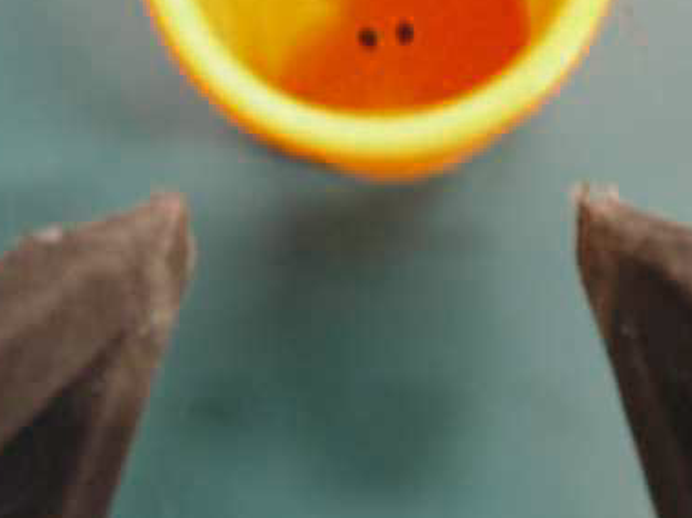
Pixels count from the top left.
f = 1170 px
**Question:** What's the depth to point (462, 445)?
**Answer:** I'd estimate 18.6 centimetres.

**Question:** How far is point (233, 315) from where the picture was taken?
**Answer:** That's 19.1 centimetres.

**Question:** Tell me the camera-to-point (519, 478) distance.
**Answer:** Around 18.5 centimetres.

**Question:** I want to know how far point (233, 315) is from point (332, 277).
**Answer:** About 1.7 centimetres apart.

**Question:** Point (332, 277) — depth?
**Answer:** The depth is 19.1 centimetres.

